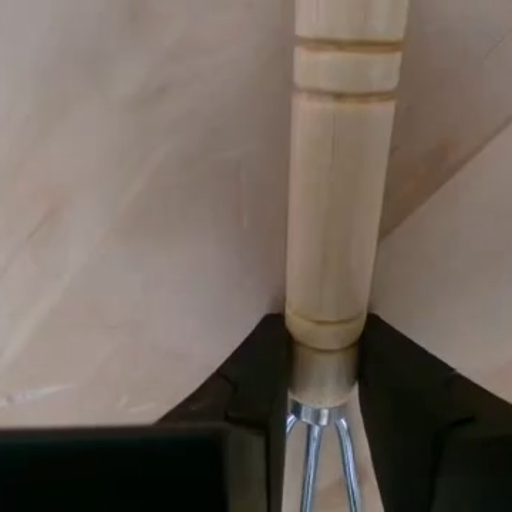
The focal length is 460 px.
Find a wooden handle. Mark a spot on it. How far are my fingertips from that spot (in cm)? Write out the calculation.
Where the fingertips would meet: at (323, 341), depth ≈ 11.0 cm
Wooden handle: at (349, 29), depth ≈ 6.9 cm
Forward = object depth - fingertip depth = 6.9 - 11.0 = -4.1 cm
Right of the fingertips ≈ 0.0 cm
Down from the fingertips ≈ -5.4 cm
Total distance = sqrt(forward^2 + right^2 + down^2) = sqrt((-4.1)^2 + 0.0^2 + (-5.4)^2) = 6.8 cm
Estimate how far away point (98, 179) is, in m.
0.102
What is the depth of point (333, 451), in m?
0.128
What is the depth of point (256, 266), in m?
0.109
